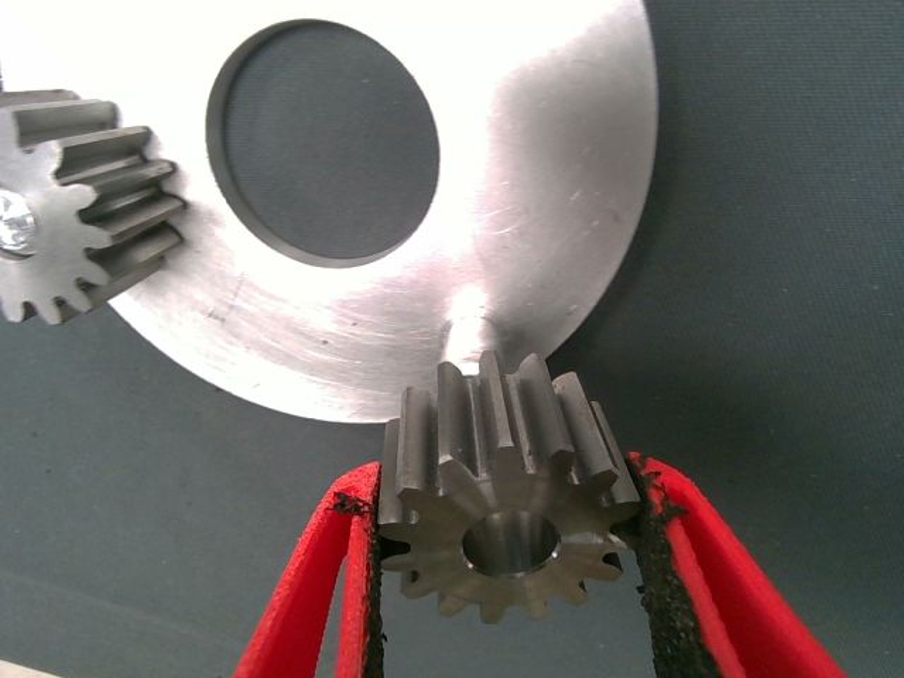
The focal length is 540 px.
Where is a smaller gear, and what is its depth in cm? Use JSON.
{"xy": [86, 208], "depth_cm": 9.6}
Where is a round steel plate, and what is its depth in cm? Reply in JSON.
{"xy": [538, 88], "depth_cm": 10.6}
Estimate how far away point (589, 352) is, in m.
0.140
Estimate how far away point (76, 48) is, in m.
0.107
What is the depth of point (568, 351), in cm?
14.0
